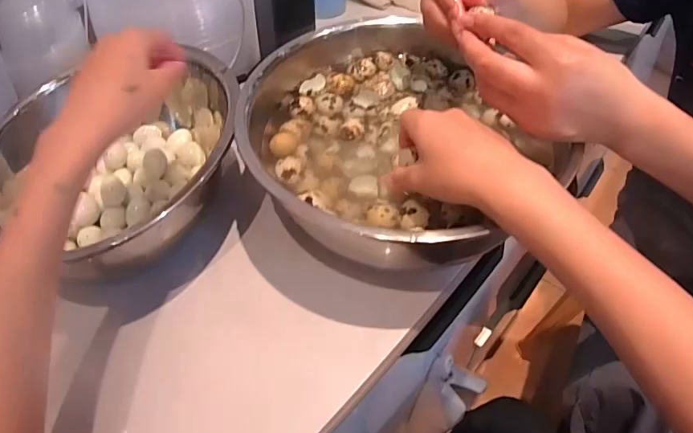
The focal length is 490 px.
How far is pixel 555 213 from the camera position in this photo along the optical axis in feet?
0.84

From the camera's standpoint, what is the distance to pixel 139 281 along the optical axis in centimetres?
39.7

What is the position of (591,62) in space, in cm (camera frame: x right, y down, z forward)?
(16.0, -10.1, 28.5)

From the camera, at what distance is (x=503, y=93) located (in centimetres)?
32.1

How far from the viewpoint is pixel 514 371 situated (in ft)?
3.75

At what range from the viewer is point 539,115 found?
12.38 inches

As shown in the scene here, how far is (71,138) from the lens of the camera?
25.5 centimetres

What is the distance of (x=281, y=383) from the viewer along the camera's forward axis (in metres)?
0.34

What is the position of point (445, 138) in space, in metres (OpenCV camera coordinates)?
(0.065, -0.051, 0.316)

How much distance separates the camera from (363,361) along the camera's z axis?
1.137ft

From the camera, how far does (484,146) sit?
0.983 feet
